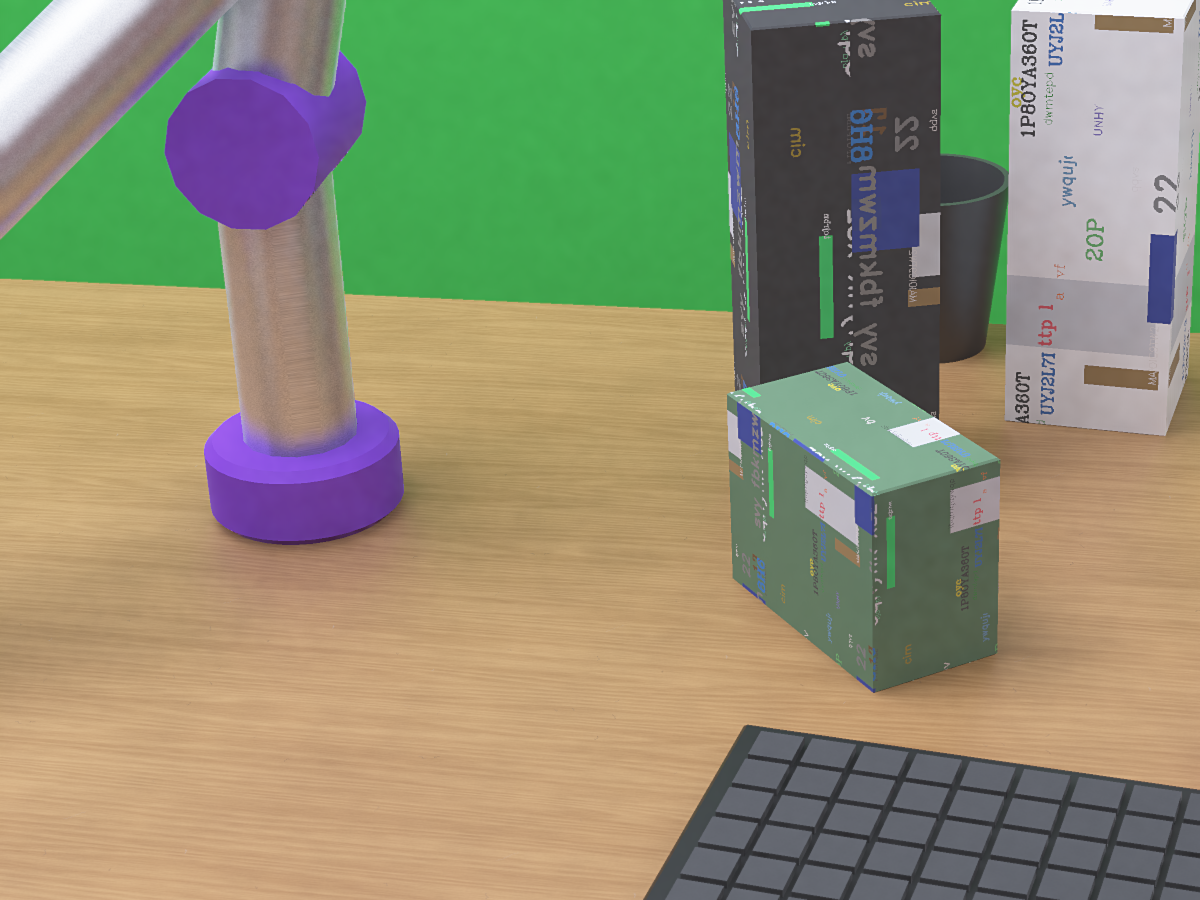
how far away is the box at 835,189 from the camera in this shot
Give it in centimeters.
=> About 108.5 cm.
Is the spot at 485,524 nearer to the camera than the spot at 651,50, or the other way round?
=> The spot at 485,524.
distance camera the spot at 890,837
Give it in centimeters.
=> About 89.1 cm.
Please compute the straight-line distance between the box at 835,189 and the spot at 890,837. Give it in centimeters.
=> About 30.5 cm.
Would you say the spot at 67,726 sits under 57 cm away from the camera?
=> Nope.
